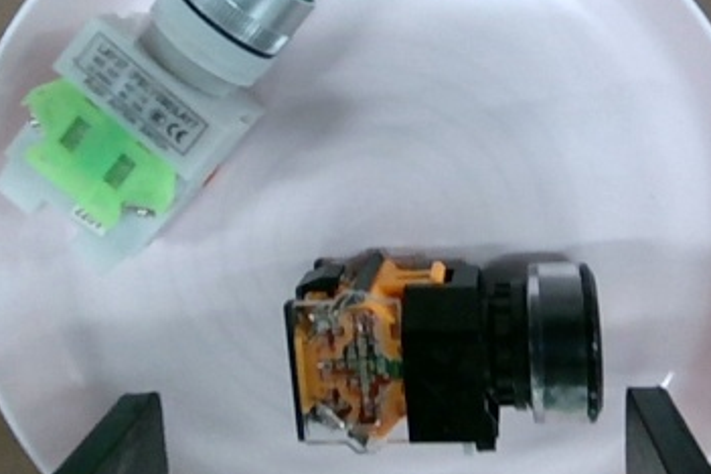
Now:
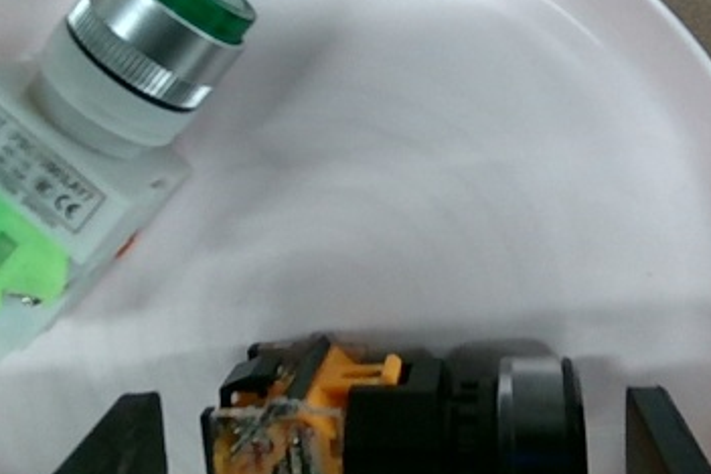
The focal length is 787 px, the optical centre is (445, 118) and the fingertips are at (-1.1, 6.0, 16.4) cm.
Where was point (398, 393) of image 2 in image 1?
[444, 288]
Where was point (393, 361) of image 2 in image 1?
[439, 266]
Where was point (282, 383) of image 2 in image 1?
[346, 286]
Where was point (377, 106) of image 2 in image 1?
[424, 56]
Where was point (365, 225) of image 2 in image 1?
[413, 157]
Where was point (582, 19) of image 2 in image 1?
out of view
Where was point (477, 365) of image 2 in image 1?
[507, 272]
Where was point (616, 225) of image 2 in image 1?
[624, 156]
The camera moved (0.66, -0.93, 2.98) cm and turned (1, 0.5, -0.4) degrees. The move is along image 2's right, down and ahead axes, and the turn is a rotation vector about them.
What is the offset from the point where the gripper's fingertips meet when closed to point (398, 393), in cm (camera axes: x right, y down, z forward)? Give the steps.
Match in image 1: (444, 288)
Lens distortion: small
Corrected for the turn = (444, 288) rotated by (-1, -0.5, 0.4) degrees = (436, 302)
Shift in y = 302 − 393 = -91 px
Pixels from centre = 302 − 118 = 184 px
Depth = (focal length × move down − pixels from centre × move ahead) / shift = (787 × (-0.93) − 184 × 2.98) / (-91) = (-731.91 − 548.32) / (-91) = -1280.23 / (-91) = 14.1 cm
Right of the camera = (x − centre x) × depth / focal length = (398 − 445) × 14.1 / 787 = -0.8 cm
Down from the camera = (y − centre y) × depth / focal length = (393 − 118) × 14.1 / 787 = 4.9 cm
Offset = (right, down, depth) − fingertips = (-0.8, 4.9, 14.1) − (-1.1, 6.0, 16.4) = (0.3, -1.1, -2.3) cm
Is that point where the fingertips would close? maybe
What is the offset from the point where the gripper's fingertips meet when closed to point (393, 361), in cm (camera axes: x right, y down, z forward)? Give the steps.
Match in image 1: (439, 266)
Lens distortion: small
Corrected for the turn = (439, 266) rotated by (-1, -0.5, 0.4) degrees = (431, 280)
Shift in y = 280 − 361 = -81 px
Pixels from centre = 280 − 118 = 162 px
Depth = (focal length × move down − pixels from centre × move ahead) / shift = (787 × (-0.93) − 162 × 2.98) / (-81) = (-731.91 − 482.76) / (-81) = -1214.67 / (-81) = 15.0 cm
Right of the camera = (x − centre x) × depth / focal length = (393 − 445) × 15.0 / 787 = -1.0 cm
Down from the camera = (y − centre y) × depth / focal length = (361 − 118) × 15.0 / 787 = 4.6 cm
Offset = (right, down, depth) − fingertips = (-1.0, 4.6, 15.0) − (-1.1, 6.0, 16.4) = (0.1, -1.4, -1.4) cm
Is that point where the fingertips would close? maybe
